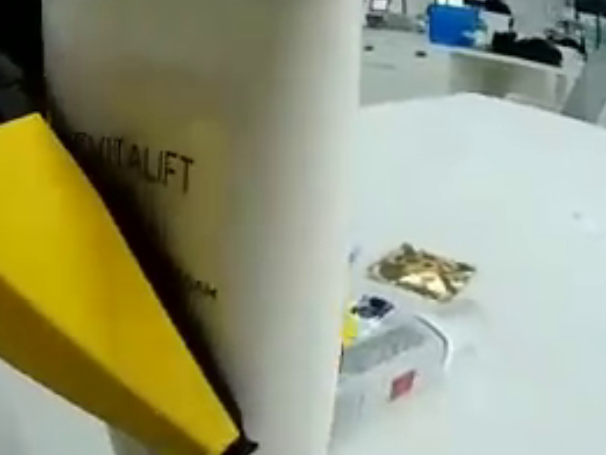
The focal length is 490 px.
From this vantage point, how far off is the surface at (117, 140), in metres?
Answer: 0.053 m.
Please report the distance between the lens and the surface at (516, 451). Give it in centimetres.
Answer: 20.1 cm.
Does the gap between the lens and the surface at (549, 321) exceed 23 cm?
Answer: Yes.
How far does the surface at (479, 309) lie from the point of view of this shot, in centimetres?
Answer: 30.7 cm.
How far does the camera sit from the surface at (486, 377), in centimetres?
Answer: 24.9 cm.
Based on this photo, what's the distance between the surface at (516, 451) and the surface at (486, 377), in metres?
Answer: 0.053 m.
